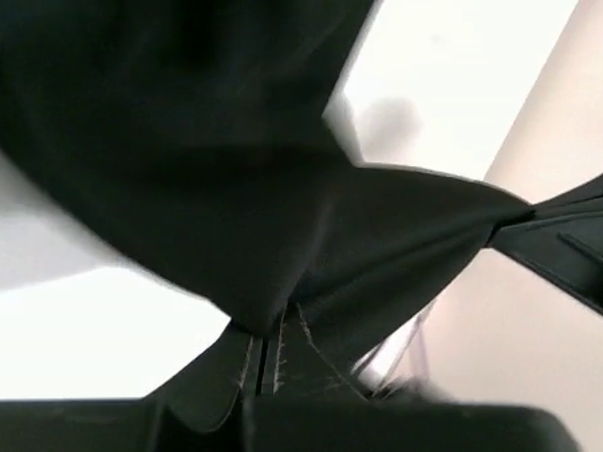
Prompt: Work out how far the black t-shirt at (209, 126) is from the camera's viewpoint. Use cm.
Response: 22.8 centimetres.

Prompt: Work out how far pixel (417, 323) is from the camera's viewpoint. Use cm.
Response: 82.7 centimetres.

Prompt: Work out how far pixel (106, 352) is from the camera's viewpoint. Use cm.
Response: 29.1 centimetres.

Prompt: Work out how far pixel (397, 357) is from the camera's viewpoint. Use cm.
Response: 84.3 centimetres.

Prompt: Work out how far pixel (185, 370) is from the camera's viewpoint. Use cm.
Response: 9.2 centimetres.

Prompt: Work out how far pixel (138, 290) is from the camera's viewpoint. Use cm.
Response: 28.5 centimetres.

